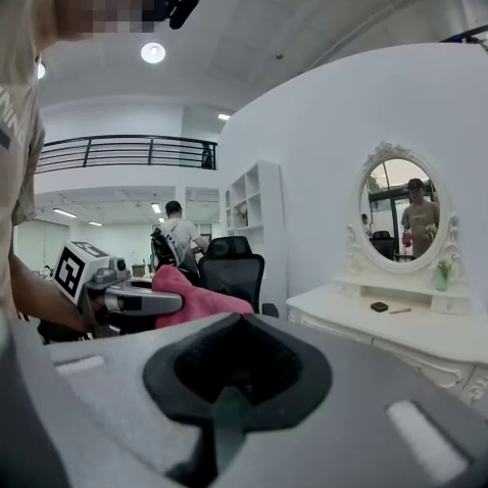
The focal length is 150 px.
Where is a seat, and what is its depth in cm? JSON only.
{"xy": [229, 267], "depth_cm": 122.6}
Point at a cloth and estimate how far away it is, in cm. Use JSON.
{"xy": [199, 302], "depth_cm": 20.0}
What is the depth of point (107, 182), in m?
2.52
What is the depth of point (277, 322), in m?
0.09
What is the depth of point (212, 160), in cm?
362.1
